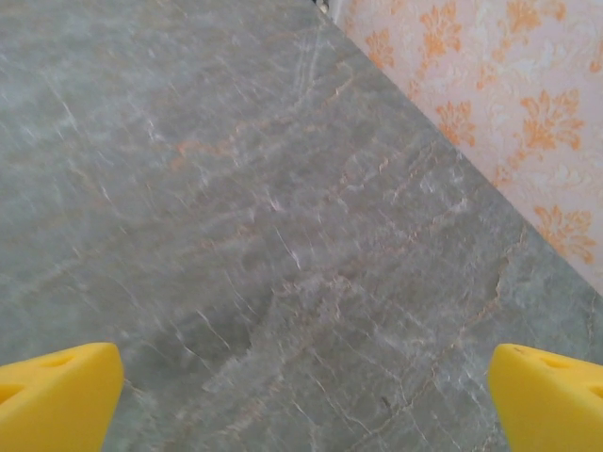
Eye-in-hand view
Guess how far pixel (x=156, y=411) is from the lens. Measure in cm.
17 cm
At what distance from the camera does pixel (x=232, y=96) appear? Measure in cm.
30 cm
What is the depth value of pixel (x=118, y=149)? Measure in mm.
251 mm
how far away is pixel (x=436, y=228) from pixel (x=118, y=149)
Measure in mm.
225 mm
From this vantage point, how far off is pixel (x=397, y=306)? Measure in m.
0.21 m
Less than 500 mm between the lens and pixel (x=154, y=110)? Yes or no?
Yes
